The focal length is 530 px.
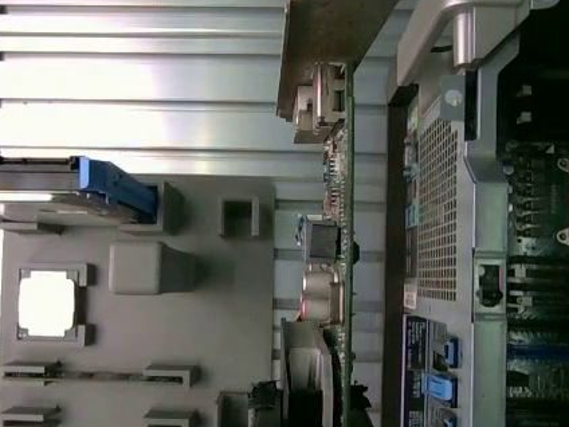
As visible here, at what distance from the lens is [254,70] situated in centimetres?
44.0

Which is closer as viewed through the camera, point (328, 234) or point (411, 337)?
point (328, 234)

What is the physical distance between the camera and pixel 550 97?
40.8 cm

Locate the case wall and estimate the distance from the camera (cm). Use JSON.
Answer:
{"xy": [443, 165], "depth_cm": 31.4}

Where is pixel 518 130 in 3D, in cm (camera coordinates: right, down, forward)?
(17.8, -6.2, 40.8)

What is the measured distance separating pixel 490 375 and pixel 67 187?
0.230 metres

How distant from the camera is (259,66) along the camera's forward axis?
0.440m

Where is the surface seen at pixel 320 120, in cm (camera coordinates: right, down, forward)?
(1.0, -2.5, 14.5)

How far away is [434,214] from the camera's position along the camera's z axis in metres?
0.329

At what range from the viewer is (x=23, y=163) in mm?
277

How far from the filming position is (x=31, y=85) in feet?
1.463

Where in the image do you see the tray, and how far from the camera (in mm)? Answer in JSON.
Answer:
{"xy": [120, 328], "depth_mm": 412}

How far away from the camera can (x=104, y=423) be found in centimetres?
40.2

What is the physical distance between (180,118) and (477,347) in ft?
0.967

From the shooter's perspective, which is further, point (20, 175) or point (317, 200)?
point (317, 200)

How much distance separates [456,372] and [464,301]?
1.51 inches

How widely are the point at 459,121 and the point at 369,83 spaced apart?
169mm

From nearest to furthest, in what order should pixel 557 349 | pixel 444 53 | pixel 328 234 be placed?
pixel 328 234
pixel 444 53
pixel 557 349

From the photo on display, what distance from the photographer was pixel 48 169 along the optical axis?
27.6cm
